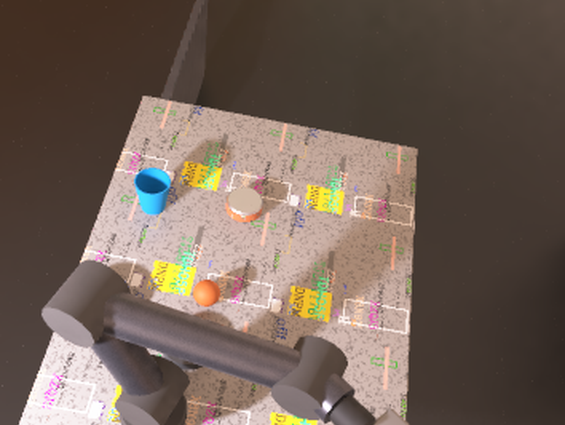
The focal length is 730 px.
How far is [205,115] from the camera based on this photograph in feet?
6.272

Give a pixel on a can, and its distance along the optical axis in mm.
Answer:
(244, 205), 1694 mm

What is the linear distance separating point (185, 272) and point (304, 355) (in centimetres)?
49.1

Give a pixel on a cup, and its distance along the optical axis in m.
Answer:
[152, 184], 1.693 m

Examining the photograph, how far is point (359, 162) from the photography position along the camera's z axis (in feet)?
6.157

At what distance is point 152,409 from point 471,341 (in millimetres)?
1566

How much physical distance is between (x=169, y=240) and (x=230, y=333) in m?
0.519

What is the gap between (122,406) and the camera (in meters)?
1.276

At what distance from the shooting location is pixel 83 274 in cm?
115.2

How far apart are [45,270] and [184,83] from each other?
0.832 meters

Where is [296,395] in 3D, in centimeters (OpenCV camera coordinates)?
(2.2, 29.3, 115.9)

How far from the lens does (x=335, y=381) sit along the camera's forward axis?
1.167 metres

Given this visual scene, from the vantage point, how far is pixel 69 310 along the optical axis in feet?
3.625

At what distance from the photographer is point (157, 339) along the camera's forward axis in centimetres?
114.7

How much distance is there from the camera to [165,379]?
128.6 cm

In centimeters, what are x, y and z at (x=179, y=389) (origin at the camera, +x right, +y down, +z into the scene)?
(-18.5, 31.6, 130.1)
